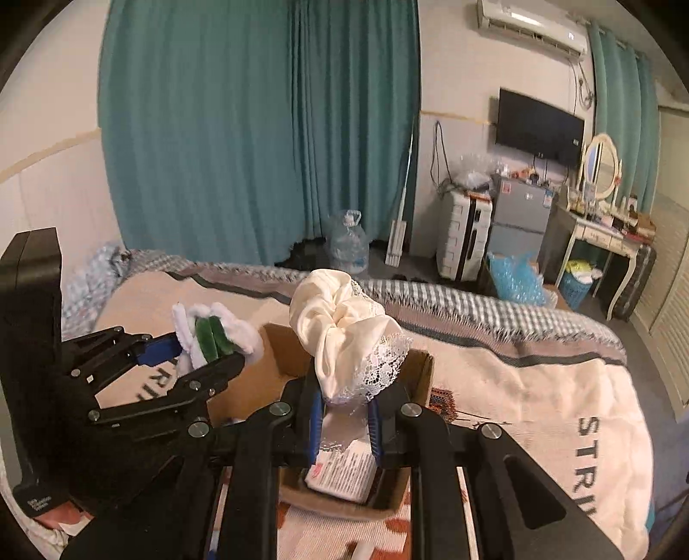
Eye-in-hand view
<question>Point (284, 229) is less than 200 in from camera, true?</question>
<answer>Yes</answer>
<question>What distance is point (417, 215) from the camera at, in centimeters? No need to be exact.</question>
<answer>194 cm from the camera.</answer>
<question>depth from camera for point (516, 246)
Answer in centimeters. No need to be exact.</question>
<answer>Roughly 143 cm from the viewpoint.</answer>
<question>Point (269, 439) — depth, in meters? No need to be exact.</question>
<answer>That's 0.06 m.</answer>
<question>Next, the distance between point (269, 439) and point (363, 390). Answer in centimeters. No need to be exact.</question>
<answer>roughly 4 cm</answer>
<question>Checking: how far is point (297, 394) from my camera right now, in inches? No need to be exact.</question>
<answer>Somewhere near 4 in.</answer>
